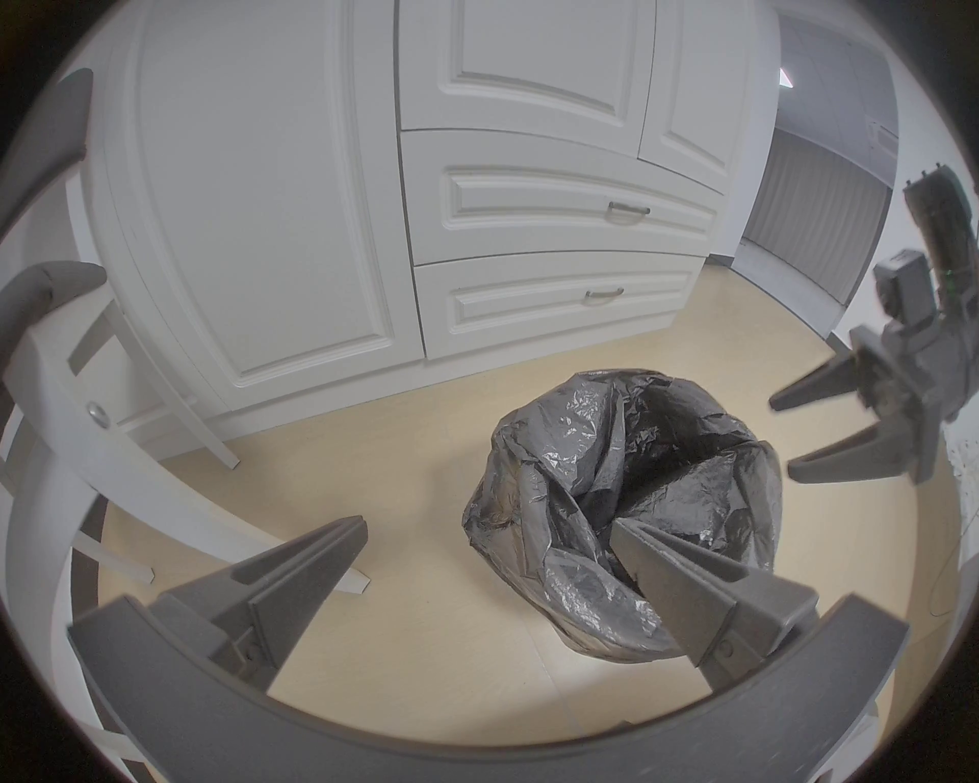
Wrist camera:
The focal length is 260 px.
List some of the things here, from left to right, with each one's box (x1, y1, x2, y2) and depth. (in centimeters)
white cabinet: [402, 130, 723, 265], 30.9 cm
white cabinet: [416, 251, 703, 358], 44.4 cm

